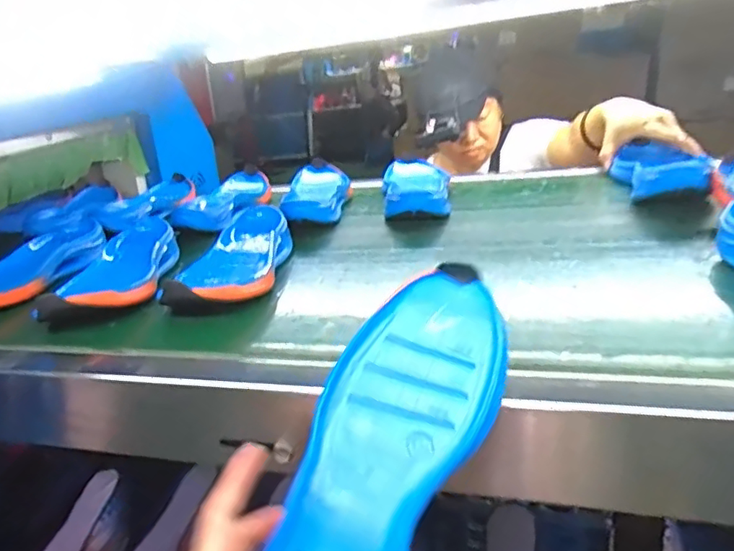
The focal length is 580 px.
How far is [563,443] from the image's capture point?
809mm

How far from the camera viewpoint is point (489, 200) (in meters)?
0.868

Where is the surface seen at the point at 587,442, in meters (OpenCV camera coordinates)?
(0.281, 0.219, 0.802)

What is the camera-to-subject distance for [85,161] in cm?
92.0

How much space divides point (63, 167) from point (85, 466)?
0.497 m

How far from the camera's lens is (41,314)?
51.0 centimetres

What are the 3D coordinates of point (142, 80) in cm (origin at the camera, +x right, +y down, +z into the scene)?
(-38.5, -33.4, 95.0)

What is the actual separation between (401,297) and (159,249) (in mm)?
370

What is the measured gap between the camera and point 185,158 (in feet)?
3.884

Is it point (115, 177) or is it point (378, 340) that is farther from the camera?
point (115, 177)

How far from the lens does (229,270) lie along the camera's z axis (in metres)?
0.617

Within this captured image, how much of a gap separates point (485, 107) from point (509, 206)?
0.501 metres

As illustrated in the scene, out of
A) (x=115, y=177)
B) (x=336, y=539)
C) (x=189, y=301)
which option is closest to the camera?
(x=336, y=539)

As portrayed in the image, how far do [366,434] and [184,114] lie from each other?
3.064 ft

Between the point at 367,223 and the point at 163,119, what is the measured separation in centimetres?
50.4

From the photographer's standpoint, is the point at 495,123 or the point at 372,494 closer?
the point at 372,494

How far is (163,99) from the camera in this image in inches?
40.57

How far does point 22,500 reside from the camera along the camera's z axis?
0.834 meters

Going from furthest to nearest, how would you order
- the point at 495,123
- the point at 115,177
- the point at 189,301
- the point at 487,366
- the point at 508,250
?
the point at 495,123 > the point at 115,177 > the point at 508,250 > the point at 189,301 > the point at 487,366

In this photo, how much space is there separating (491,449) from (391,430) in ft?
1.625

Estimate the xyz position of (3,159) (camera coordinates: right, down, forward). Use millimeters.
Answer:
(-515, -166, 750)

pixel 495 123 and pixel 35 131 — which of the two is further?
pixel 495 123

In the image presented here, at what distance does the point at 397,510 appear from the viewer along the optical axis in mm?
335
